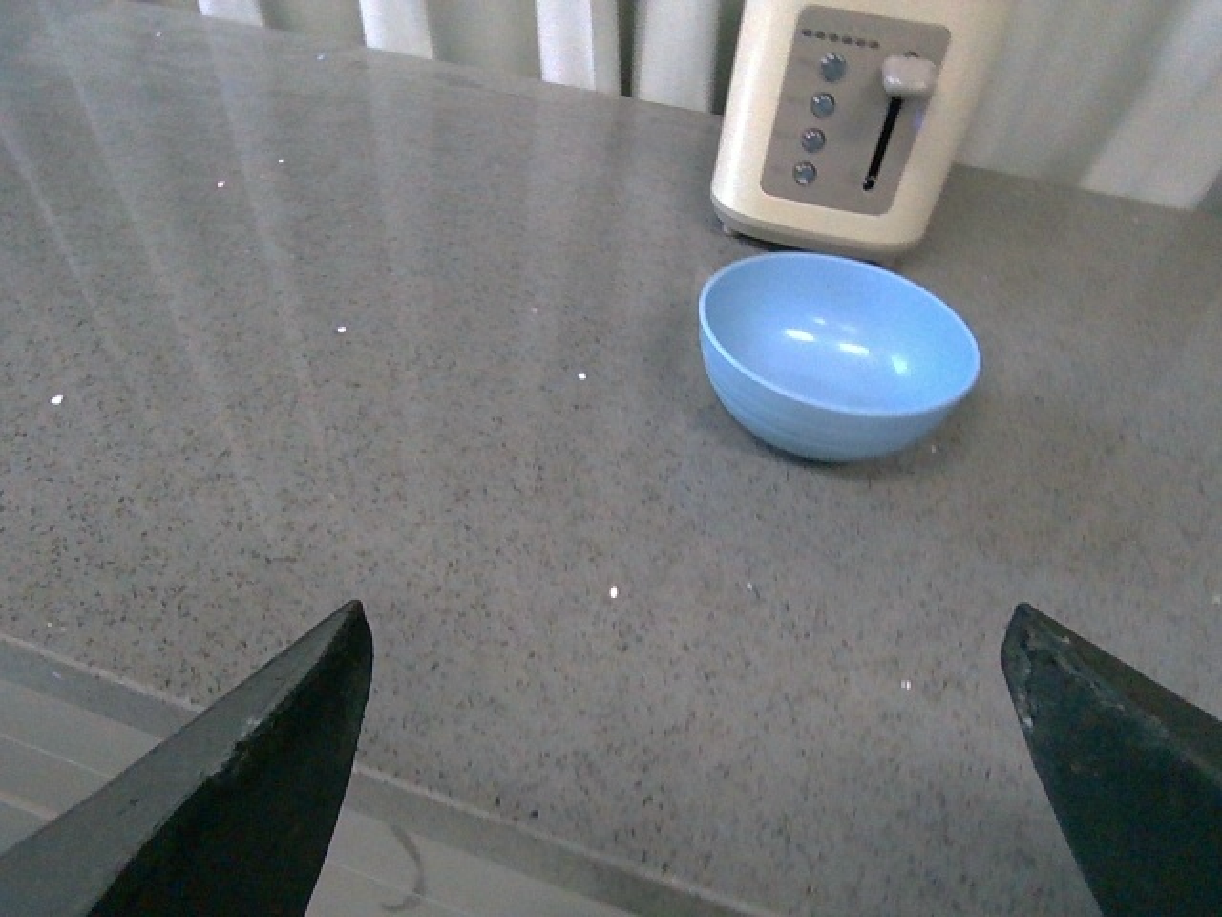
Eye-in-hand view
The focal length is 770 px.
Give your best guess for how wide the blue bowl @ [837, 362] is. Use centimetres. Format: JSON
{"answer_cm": 13.3}
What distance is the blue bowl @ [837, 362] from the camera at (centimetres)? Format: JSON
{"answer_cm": 41.5}
